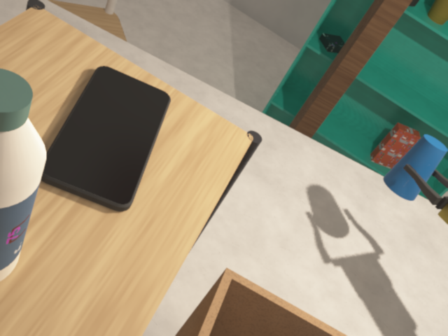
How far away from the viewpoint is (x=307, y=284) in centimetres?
99.3

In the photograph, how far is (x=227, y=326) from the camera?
71.3 centimetres

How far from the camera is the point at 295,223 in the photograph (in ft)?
3.558

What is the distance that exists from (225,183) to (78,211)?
5.27 inches

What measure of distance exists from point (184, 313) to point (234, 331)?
15.9 centimetres

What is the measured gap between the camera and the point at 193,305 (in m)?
0.869

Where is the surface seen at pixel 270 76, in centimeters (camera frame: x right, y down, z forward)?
(23.0, -45.1, 273.5)

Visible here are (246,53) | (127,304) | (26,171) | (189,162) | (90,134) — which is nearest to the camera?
(26,171)

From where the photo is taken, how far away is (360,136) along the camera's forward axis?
2.169m

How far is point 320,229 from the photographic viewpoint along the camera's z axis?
1101 millimetres

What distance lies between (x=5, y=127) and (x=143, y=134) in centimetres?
21.2

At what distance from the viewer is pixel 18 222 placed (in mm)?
303

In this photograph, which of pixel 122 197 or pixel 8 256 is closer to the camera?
pixel 8 256

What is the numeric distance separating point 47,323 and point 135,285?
6.4 cm

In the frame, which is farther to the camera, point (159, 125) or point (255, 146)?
point (255, 146)

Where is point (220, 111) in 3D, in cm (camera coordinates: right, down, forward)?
(-0.7, -12.4, 122.3)

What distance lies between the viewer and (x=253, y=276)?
0.956 m
